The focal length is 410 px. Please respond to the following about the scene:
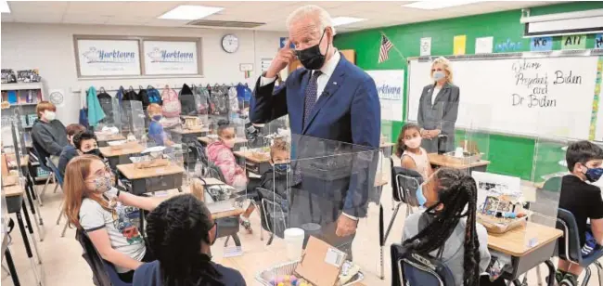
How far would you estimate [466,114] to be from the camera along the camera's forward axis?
17.1 feet

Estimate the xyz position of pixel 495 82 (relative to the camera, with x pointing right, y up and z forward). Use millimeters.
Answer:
(2962, 926, 6293)

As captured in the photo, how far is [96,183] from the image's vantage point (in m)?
2.12

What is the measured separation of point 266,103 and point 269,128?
156 inches

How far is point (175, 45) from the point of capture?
8.30 metres

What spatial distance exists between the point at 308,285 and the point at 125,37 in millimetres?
7451

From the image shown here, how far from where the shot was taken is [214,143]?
14.8ft

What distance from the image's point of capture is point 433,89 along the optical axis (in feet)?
16.3

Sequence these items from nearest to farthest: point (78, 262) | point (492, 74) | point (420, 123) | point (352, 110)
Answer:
point (352, 110) < point (78, 262) < point (420, 123) < point (492, 74)

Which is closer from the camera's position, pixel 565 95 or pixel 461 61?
pixel 565 95

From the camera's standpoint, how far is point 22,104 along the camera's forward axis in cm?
668

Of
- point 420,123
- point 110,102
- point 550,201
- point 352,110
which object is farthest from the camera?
point 110,102

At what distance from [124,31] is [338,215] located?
7.23 metres

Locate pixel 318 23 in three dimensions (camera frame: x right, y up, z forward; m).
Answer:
(0.07, 0.50, 1.73)

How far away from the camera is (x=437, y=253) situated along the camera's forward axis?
5.80 ft

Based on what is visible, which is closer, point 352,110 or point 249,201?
point 352,110

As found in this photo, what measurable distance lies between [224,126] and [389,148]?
2.55m

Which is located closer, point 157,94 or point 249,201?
point 249,201

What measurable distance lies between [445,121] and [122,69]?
19.9 ft

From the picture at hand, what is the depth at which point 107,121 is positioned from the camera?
746 cm

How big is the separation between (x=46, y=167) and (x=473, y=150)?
5.23m

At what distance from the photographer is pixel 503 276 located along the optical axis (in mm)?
2199

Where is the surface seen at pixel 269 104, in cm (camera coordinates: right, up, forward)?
(-15, 19, 200)
